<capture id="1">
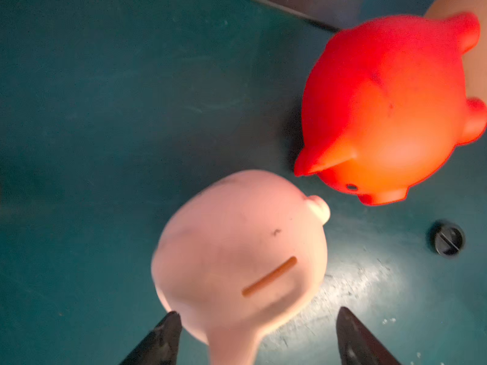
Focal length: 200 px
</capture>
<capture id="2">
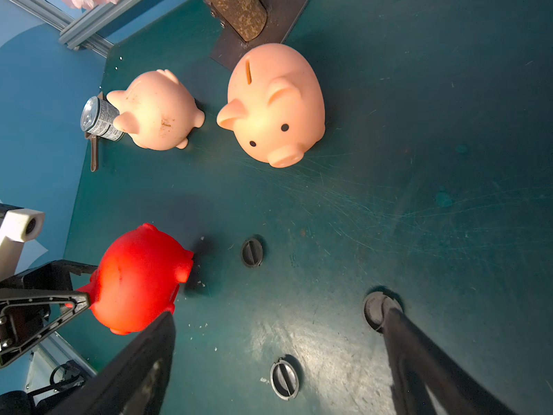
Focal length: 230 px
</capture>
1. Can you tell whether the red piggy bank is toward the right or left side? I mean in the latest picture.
Left
